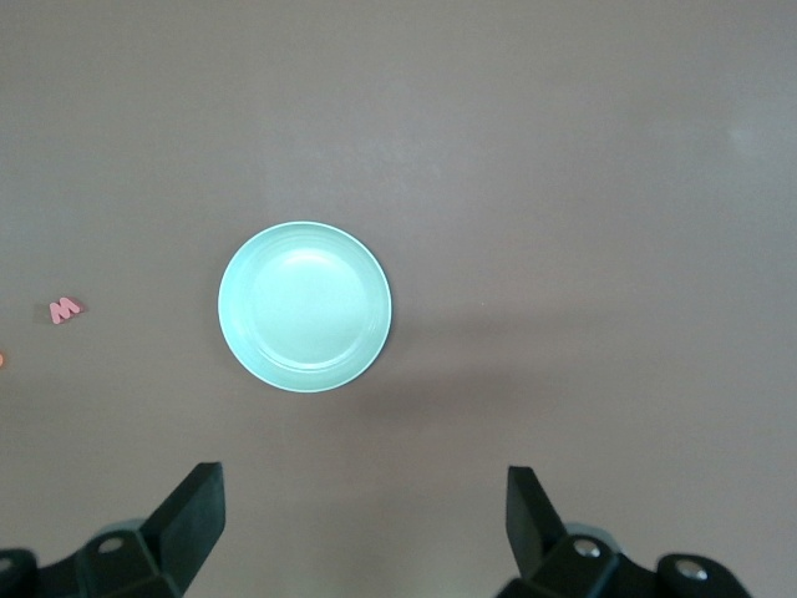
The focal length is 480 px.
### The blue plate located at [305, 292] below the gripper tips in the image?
no

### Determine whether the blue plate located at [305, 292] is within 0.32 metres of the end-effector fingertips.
no

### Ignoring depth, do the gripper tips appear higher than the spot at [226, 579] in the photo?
yes

